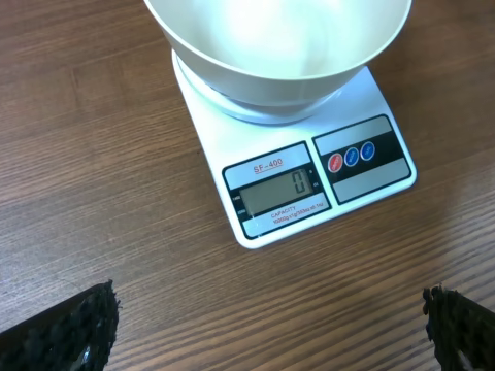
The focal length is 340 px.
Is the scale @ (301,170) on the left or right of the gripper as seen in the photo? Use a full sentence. To bring the tool in line with the scale @ (301,170), nudge it right.
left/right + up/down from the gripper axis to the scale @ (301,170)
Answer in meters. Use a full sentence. The alignment correction needed for the scale @ (301,170) in the tool frame is 0.02 m right and 0.03 m down.
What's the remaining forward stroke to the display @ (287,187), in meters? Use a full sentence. The approach depth from the fingertips to the display @ (287,187) is about 0.15 m.
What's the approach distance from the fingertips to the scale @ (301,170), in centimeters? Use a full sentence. The scale @ (301,170) lies ahead of the gripper tips, along the gripper axis, by 16 cm.
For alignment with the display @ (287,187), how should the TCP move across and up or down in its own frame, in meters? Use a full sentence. Aligning the claw with the display @ (287,187) in gripper coordinates takes 0.01 m right and 0.04 m down.
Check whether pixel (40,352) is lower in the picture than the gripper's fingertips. Yes.
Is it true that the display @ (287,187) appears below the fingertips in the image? No.
